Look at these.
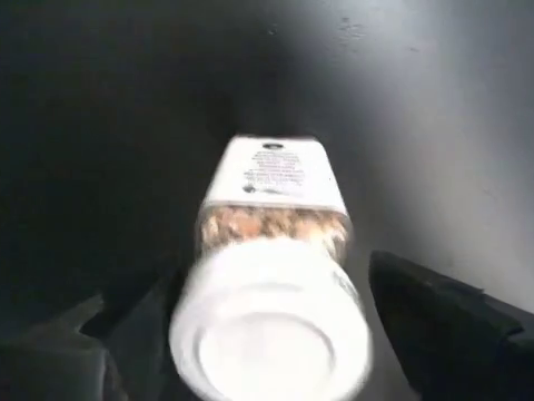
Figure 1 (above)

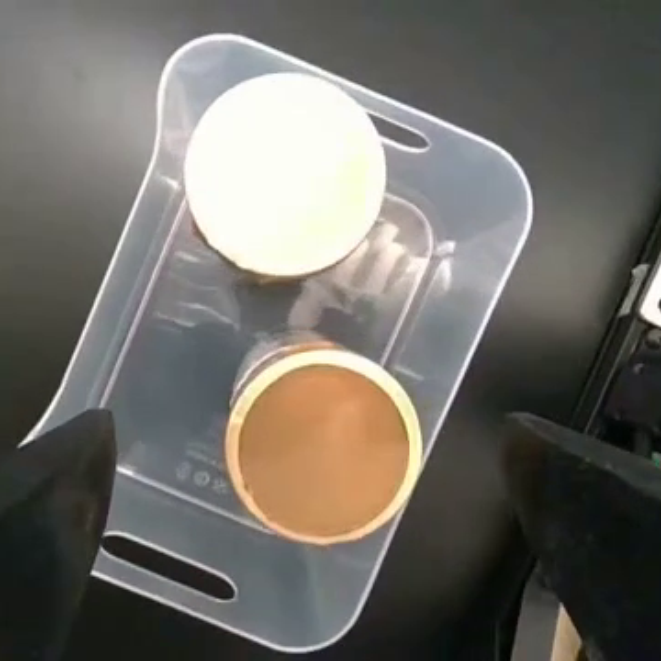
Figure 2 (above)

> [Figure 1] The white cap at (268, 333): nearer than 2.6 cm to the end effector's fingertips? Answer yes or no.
no
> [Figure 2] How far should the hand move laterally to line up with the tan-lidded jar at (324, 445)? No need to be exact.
1 cm to the right
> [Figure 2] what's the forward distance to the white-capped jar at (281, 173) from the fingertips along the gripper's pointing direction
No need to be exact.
7 cm
